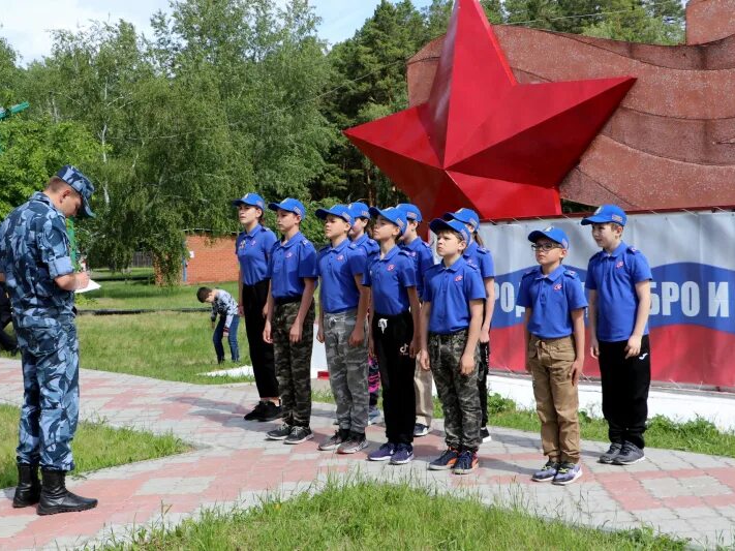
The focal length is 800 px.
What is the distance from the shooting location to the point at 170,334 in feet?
55.2

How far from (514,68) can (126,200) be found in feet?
76.6

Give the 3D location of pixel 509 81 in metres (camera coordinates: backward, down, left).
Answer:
(-9.55, -2.32, -1.69)

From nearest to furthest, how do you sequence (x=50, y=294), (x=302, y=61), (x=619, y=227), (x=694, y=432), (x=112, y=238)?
(x=50, y=294), (x=619, y=227), (x=694, y=432), (x=112, y=238), (x=302, y=61)

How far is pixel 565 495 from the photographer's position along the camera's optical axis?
4830 millimetres

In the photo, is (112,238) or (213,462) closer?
(213,462)

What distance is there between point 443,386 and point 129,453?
7.97 ft

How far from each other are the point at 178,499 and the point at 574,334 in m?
2.71

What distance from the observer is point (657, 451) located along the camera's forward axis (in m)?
5.88

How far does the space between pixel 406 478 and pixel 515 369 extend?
3538mm

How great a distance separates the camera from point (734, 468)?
530cm

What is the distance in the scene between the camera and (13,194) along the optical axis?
14627mm

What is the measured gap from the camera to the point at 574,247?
26.6 feet

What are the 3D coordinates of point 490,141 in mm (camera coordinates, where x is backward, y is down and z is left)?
(-9429, -1587, -1453)

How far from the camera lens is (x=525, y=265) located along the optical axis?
853cm

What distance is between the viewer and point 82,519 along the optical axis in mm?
4520

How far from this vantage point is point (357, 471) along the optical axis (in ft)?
17.6

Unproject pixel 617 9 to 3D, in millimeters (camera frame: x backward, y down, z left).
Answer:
(-43124, -14343, -13505)

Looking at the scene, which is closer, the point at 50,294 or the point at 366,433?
the point at 50,294

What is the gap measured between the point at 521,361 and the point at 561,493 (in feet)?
12.0

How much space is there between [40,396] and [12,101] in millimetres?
15500

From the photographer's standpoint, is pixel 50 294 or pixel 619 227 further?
pixel 619 227

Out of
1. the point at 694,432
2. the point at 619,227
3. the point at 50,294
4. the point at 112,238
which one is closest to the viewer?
the point at 50,294
